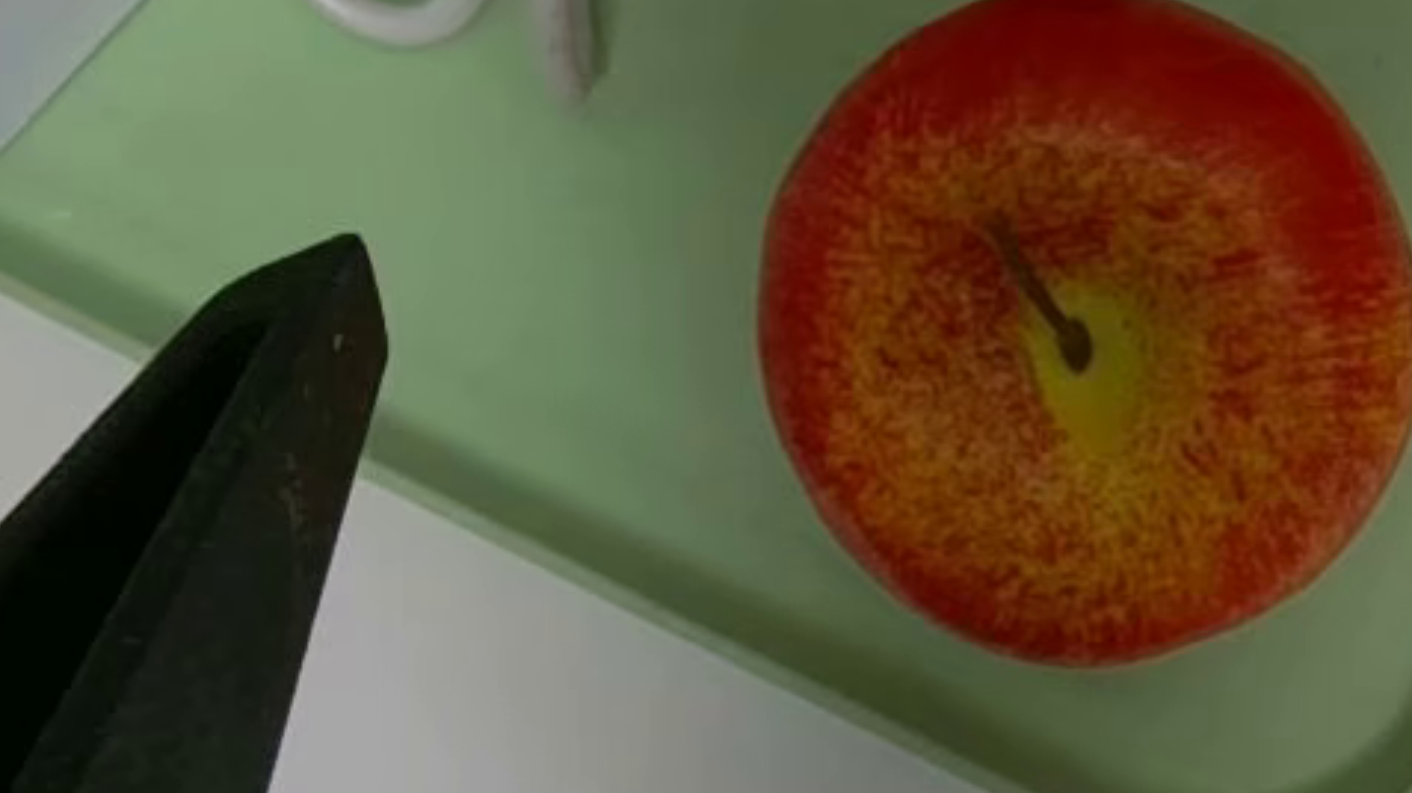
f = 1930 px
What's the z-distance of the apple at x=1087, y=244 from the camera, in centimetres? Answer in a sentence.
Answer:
The apple at x=1087, y=244 has a depth from the camera of 20.4cm.
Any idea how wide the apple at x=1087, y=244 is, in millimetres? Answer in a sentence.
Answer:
From the image, the width of the apple at x=1087, y=244 is estimated at 71mm.
